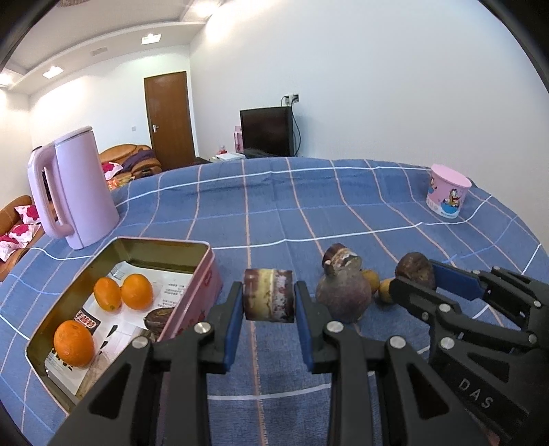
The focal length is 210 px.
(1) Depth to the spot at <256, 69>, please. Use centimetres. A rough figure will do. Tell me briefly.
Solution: Roughly 164 centimetres from the viewpoint.
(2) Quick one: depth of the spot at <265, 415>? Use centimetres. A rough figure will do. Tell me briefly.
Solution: Close to 10 centimetres.
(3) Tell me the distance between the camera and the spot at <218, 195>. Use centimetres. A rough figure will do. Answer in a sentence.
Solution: The depth is 37 centimetres.
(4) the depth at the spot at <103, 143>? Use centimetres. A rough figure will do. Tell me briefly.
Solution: Maybe 269 centimetres.
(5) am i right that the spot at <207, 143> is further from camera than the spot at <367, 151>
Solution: Yes.
